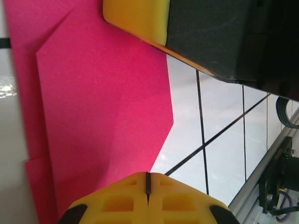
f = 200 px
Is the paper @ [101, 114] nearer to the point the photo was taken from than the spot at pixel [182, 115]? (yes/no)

yes

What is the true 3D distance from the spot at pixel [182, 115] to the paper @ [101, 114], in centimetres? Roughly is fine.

roughly 7cm

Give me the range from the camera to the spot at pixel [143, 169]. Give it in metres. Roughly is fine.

Roughly 0.13m.

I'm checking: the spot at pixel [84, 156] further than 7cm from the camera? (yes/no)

yes

